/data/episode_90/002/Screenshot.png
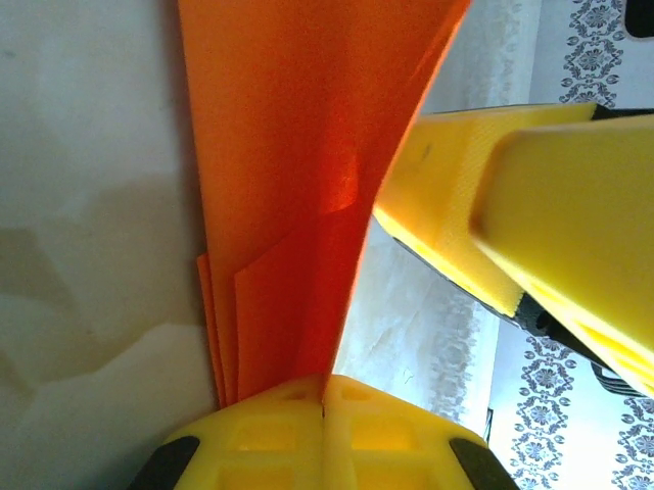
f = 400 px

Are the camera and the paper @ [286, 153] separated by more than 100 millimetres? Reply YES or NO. NO
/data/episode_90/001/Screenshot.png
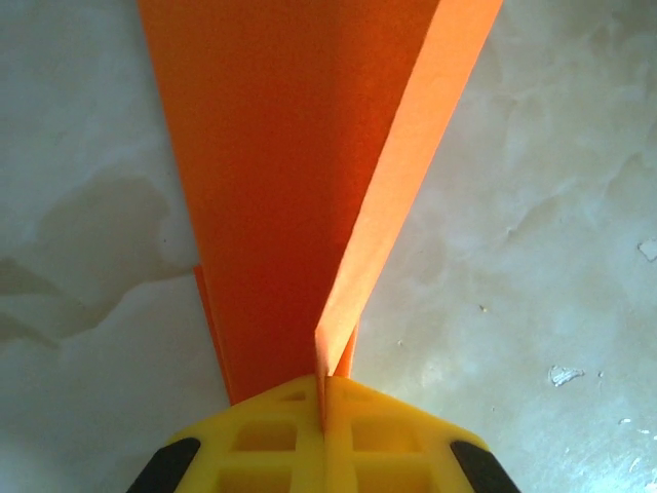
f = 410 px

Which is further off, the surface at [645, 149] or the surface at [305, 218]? the surface at [645, 149]
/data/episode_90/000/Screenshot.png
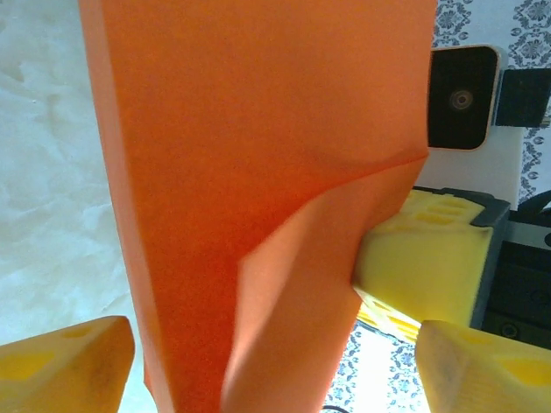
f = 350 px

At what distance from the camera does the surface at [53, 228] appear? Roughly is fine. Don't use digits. one hundred eighty millimetres
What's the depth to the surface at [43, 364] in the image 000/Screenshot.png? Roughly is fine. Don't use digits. sixty-six millimetres
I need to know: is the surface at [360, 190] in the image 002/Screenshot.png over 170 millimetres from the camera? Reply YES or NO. NO
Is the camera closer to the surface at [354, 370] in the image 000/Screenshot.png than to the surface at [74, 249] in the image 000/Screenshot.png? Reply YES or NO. NO
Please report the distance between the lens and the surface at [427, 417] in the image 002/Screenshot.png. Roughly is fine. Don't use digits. seventy millimetres
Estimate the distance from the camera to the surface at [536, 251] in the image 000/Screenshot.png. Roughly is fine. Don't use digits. one hundred thirty-four millimetres
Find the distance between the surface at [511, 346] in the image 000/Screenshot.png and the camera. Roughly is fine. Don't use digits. seventy-four millimetres
